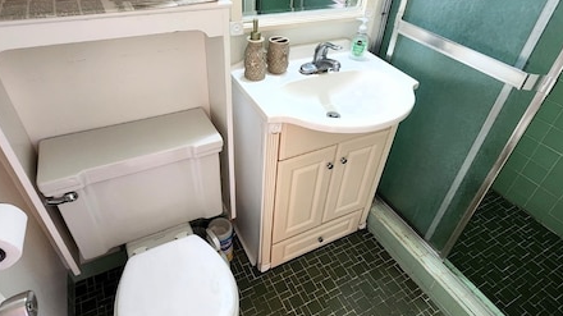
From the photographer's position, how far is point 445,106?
1308 mm

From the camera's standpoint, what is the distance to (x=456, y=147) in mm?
1316

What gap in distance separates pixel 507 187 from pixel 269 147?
1521 mm

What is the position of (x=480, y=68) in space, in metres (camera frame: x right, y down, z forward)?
(0.67, -0.30, 1.14)

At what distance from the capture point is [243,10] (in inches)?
48.4

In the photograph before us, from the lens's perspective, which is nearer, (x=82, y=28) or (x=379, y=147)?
(x=82, y=28)

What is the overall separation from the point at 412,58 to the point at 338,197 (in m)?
0.65

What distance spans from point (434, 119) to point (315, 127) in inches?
24.7

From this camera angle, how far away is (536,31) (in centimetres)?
96

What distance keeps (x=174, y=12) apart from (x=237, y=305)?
2.80ft

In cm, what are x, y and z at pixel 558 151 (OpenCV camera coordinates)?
(133, -3, 166)

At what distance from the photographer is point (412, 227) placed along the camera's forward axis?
165 cm

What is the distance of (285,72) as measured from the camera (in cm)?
128

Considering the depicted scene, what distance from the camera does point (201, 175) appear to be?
128 centimetres

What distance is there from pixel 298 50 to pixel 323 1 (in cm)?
24

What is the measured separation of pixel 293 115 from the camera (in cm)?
104

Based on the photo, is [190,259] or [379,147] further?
[379,147]

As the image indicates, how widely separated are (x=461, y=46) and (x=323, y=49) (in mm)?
483

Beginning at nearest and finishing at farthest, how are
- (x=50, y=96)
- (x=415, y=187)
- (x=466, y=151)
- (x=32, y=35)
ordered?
(x=32, y=35) → (x=50, y=96) → (x=466, y=151) → (x=415, y=187)

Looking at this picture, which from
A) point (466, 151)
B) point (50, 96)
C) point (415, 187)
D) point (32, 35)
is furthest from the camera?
point (415, 187)

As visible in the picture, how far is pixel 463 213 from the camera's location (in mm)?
1376

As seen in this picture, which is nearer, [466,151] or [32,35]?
[32,35]

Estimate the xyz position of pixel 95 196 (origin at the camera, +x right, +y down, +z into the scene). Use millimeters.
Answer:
(-604, 122, 1120)
